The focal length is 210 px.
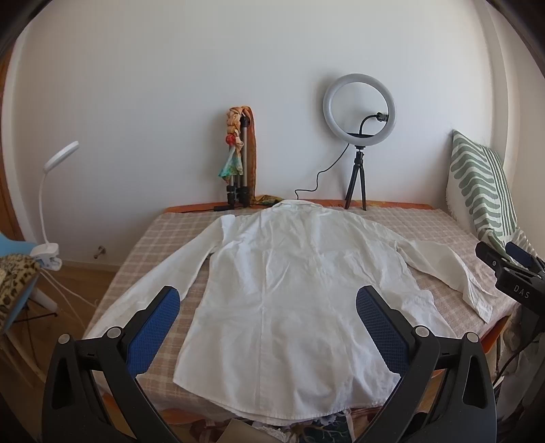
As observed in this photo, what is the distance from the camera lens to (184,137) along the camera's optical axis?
2.063 ft

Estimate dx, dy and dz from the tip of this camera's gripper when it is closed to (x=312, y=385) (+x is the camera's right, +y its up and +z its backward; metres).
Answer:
(0.056, -0.168, -0.073)

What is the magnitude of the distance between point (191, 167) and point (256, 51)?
18.24 inches

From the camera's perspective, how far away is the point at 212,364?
23.4 cm

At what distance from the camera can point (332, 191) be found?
2.487 feet

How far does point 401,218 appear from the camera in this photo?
2.072 ft

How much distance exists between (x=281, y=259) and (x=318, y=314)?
0.15 m

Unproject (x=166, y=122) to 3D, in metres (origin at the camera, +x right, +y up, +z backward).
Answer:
(-0.350, 0.353, -0.596)

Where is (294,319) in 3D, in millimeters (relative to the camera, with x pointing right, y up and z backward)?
(41, -147, -302)

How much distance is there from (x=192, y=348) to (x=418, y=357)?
11.68 inches

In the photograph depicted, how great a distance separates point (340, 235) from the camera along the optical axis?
0.53 metres

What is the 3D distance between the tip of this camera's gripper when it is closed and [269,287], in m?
0.25

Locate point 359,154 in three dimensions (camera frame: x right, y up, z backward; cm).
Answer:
(31.2, 24.2, -63.6)

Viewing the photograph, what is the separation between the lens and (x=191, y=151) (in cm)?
65.5

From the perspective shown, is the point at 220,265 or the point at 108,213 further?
the point at 108,213

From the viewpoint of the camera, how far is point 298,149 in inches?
26.65

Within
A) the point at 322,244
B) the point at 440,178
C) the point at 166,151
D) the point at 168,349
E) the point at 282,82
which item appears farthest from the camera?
the point at 440,178

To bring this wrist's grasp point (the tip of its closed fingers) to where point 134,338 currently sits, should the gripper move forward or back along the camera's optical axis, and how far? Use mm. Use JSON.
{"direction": "back", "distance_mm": 72}

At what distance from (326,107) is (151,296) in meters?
0.71

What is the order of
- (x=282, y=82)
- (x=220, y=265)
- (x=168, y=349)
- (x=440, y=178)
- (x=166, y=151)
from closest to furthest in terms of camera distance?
(x=168, y=349)
(x=220, y=265)
(x=282, y=82)
(x=166, y=151)
(x=440, y=178)

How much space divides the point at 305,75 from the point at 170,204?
2.208 ft

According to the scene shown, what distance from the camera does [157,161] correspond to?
0.66 meters

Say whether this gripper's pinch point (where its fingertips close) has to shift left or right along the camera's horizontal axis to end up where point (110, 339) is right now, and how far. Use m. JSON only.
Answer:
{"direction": "left", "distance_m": 0.061}

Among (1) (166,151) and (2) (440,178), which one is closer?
(1) (166,151)

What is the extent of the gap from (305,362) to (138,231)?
846 mm

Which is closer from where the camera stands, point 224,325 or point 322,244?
point 224,325

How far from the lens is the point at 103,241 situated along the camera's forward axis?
2.646 feet
